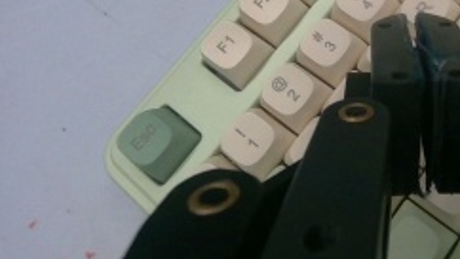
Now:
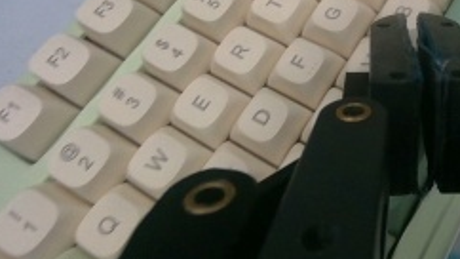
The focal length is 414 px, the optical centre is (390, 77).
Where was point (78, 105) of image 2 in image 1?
[274, 45]
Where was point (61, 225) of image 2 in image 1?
[275, 146]
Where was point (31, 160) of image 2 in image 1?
[238, 88]
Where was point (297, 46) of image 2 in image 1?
out of view
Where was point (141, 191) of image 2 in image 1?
hidden
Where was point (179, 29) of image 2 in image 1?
out of view
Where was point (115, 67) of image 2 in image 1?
[303, 14]
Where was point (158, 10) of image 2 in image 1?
out of view
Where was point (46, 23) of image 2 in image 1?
out of view
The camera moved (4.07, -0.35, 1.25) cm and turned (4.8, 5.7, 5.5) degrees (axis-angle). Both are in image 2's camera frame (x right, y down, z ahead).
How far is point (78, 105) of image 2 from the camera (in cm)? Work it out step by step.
Same point in image 1: (274, 45)
Lens distortion: small
With the camera's turn undone = (274, 45) rotated by (-4.8, -5.7, -5.5) degrees = (227, 93)
Shift in x = 227 − 78 = 149 px
Pixels from centre = 227 − 390 = -163 px
Depth = (focal length × move right − pixels from centre × move ahead) ÷ shift = (414 × 4.07 − (-163) × 1.25) ÷ 149 = (1684.98 − (-203.75)) ÷ 149 = 1888.73 ÷ 149 = 12.7 cm
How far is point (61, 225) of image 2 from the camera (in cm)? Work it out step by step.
Same point in image 1: (275, 146)
Lens distortion: small
With the camera's turn undone = (275, 146) rotated by (-4.8, -5.7, -5.5) degrees = (236, 199)
Shift in x = 236 − 61 = 175 px
Pixels from centre = 236 − 390 = -154 px
Depth = (focal length × move right − pixels from centre × move ahead) ÷ shift = (414 × 4.07 − (-154) × 1.25) ÷ 175 = (1684.98 − (-192.5)) ÷ 175 = 1877.48 ÷ 175 = 10.7 cm
